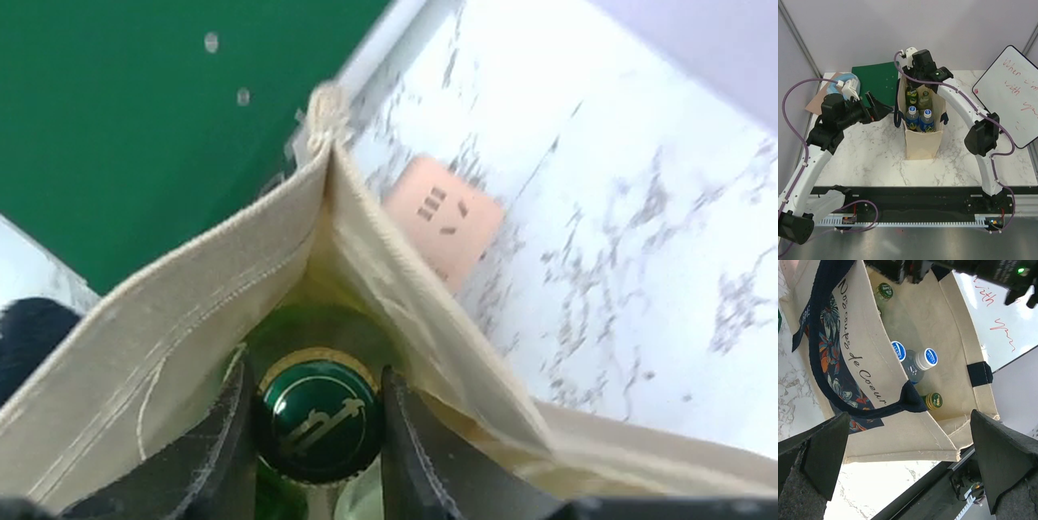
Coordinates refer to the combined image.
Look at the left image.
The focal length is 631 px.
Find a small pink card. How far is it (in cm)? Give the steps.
Pixel: (446, 211)
Edge pixels: (391, 192), (484, 252)
Span in the image = √((484 - 391)² + (252 - 192)²) = 111 px
Actual span ≈ 5.6 cm
Distance from the camera = focal length · actual span / span in the image = 631 · 5.6 / 111 = 31.8 cm
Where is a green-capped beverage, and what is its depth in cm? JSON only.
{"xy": [317, 413], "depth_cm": 12.9}
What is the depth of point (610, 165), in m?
0.383
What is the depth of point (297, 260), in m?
0.155
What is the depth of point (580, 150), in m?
0.383
